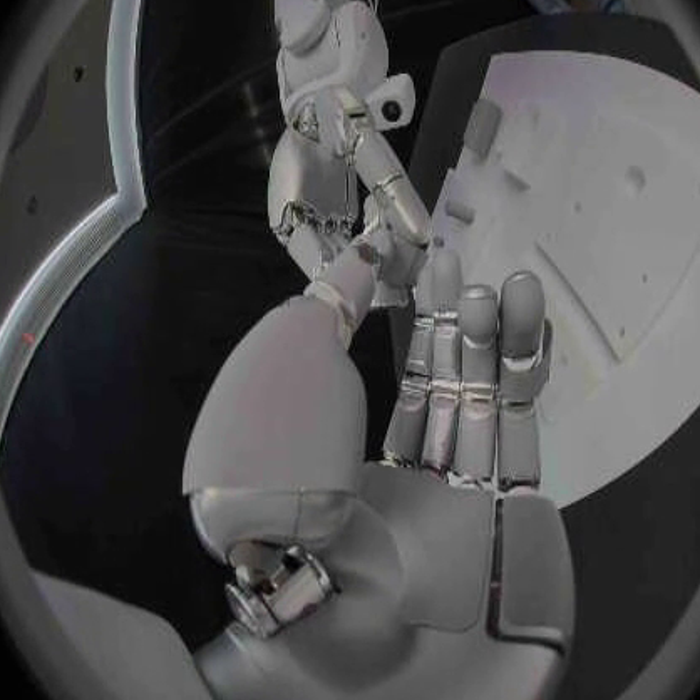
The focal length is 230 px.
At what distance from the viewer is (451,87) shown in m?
0.319

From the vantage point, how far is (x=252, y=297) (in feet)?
3.553

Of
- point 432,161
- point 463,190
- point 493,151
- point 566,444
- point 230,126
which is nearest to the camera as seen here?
point 566,444

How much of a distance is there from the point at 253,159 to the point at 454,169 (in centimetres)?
141.0

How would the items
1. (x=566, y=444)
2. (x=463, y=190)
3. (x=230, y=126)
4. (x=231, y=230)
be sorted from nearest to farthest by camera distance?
(x=566, y=444), (x=463, y=190), (x=230, y=126), (x=231, y=230)

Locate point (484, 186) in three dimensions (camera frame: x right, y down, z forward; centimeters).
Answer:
(17.1, -16.8, 22.7)

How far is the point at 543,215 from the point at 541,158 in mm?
50

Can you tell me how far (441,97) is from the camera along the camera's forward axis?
373 millimetres

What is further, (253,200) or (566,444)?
(253,200)

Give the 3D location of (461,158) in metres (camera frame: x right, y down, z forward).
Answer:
(0.176, -0.248, 0.284)

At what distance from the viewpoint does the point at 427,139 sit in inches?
18.04

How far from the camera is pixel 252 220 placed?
4.709 feet

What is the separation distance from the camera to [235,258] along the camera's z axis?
120.4cm

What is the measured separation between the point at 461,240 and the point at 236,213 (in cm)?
169.0

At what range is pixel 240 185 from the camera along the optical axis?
1.311 meters

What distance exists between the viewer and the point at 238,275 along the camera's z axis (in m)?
1.141

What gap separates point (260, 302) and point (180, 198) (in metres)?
1.149

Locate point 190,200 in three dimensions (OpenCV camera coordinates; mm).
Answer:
(-1235, -878, 1333)

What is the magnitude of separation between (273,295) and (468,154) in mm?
1022

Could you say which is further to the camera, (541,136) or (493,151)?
(493,151)

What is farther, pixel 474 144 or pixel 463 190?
pixel 463 190

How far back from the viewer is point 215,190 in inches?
51.60

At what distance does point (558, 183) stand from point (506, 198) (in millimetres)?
74
